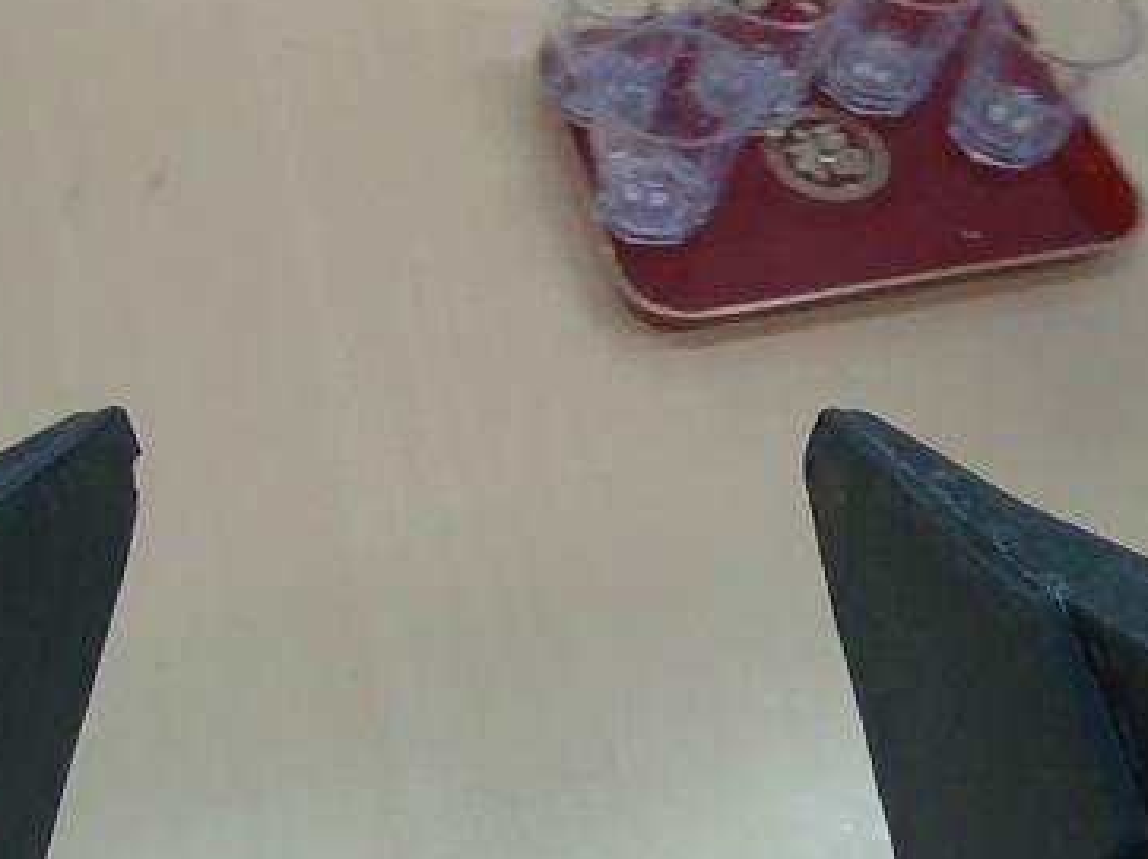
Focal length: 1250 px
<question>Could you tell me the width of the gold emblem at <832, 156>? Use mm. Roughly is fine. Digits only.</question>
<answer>54</answer>
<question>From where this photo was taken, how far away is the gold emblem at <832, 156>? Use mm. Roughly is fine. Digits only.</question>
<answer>549</answer>
